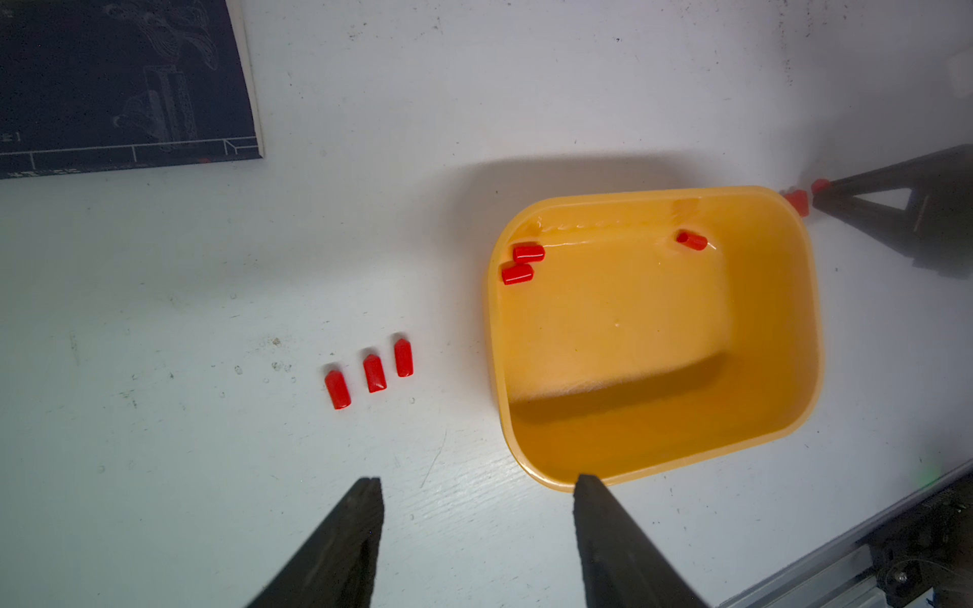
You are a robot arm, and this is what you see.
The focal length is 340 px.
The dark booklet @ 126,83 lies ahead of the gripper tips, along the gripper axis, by seventeen centimetres.
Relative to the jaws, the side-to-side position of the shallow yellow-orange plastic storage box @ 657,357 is fifteen centimetres right.
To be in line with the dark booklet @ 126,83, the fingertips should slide twenty-one centimetres left.
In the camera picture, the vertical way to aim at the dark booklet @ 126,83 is up.
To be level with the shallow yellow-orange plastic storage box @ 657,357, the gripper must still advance seventeen centimetres.
